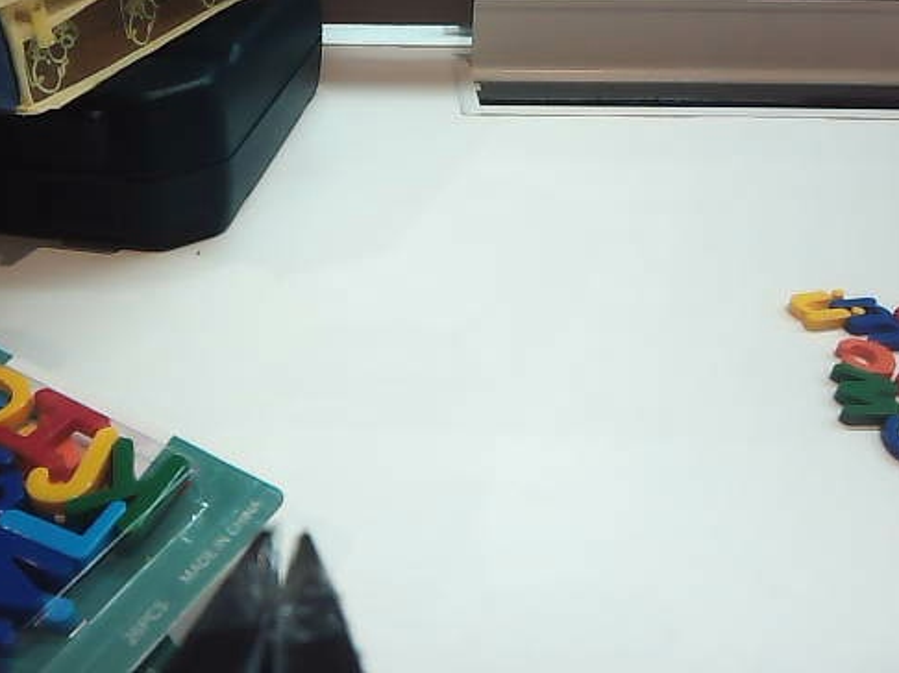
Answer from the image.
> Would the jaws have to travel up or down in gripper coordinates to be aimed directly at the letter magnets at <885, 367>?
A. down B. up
A
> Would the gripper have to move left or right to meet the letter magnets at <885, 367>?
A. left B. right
B
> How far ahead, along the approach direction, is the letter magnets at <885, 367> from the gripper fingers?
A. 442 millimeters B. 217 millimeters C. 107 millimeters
B
